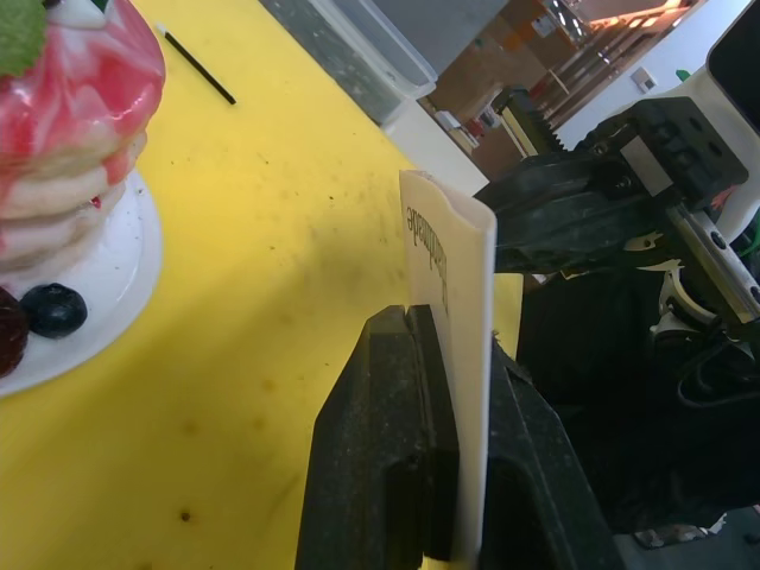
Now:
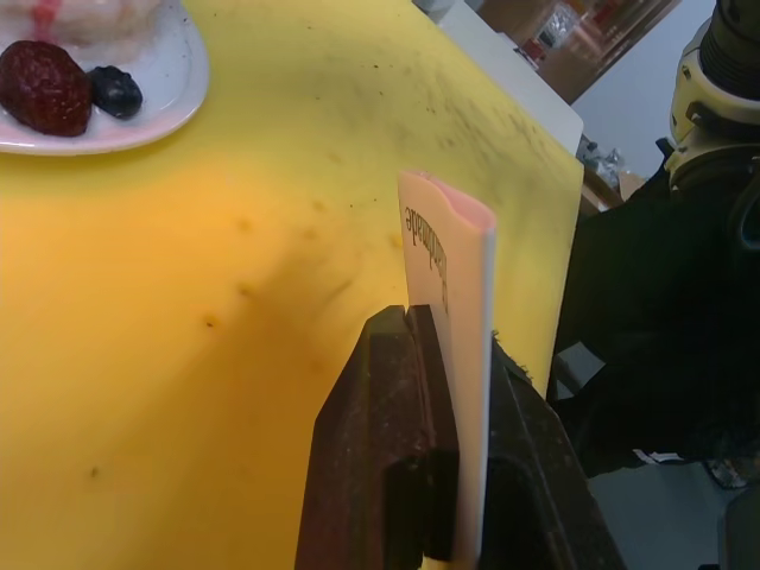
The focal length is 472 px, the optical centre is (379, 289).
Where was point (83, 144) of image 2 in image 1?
[14, 385]
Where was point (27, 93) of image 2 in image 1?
out of view
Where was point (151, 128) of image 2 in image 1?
[94, 341]
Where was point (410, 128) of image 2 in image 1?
[362, 266]
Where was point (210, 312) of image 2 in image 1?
[147, 560]
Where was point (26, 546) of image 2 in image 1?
out of view
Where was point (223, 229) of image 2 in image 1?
[167, 440]
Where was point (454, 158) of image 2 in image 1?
[404, 293]
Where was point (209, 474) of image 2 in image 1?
out of view
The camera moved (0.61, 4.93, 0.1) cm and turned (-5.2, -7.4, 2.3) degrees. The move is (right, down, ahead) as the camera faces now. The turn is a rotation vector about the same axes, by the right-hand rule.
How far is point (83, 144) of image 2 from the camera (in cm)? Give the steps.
Match in image 1: (14, 385)
Lens distortion: small
With the camera's turn undone = (14, 385) rotated by (5.2, 7.4, -2.3) degrees = (110, 347)
Disparity in y = 347 − 144 = 203 px
Pixels from centre = 347 − 289 = 58 px
Depth = (focal length × move down − pixels from centre × move ahead) ÷ disparity = (472 × 4.93 − 58 × 0.1) ÷ 203 = (2326.96 − 5.8) ÷ 203 = 2321.16 ÷ 203 = 11.4 cm
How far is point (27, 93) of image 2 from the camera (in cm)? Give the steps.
Match in image 1: out of view, so can't triangulate
Depth ≈ 10.2 cm
